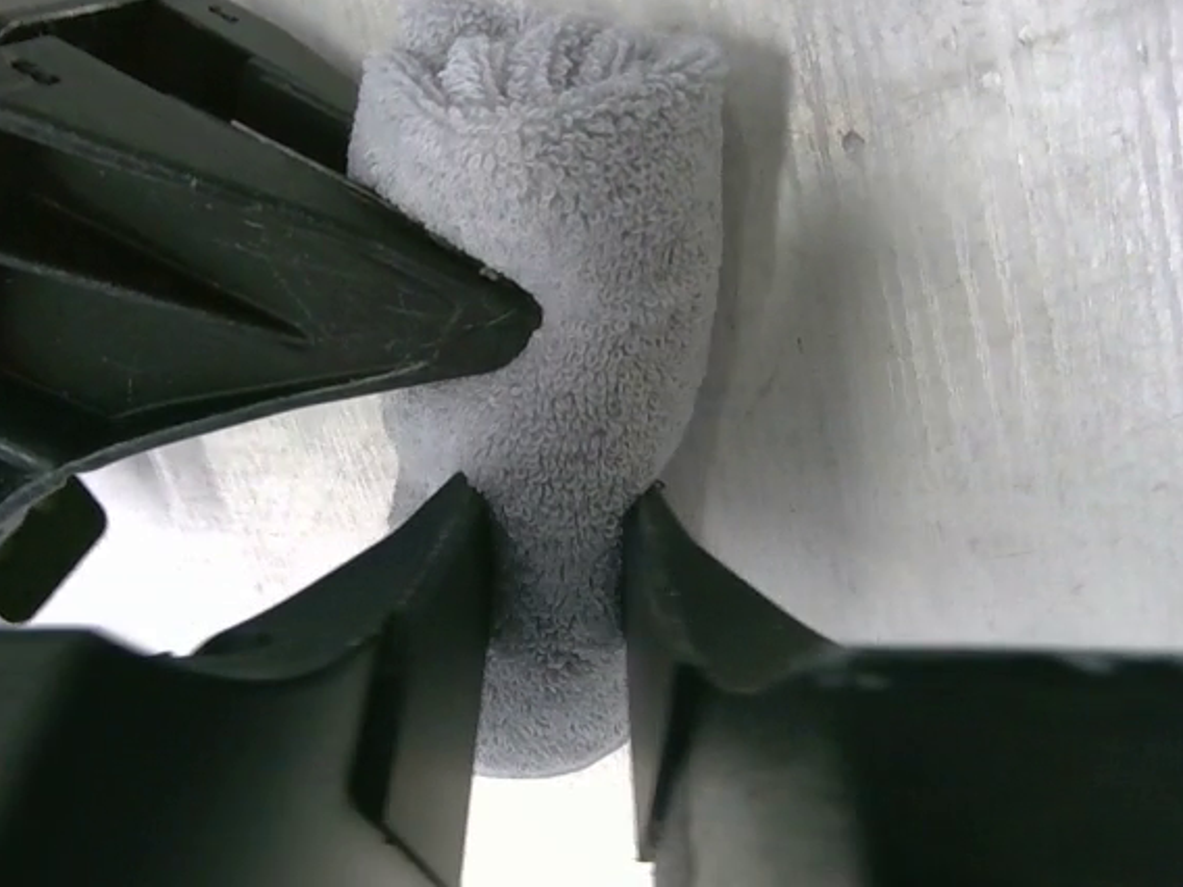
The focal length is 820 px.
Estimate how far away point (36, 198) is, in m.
0.114
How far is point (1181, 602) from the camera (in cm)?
13.3
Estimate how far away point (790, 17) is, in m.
0.130
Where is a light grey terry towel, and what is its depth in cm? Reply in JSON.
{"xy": [550, 138], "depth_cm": 11.2}
